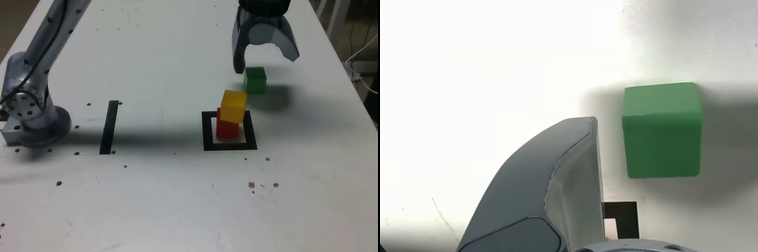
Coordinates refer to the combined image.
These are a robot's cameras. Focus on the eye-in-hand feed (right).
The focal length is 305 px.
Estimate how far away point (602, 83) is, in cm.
18.6
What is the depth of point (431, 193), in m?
0.26
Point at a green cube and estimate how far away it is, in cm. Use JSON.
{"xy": [662, 130], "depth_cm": 15.0}
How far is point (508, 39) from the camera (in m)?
0.18
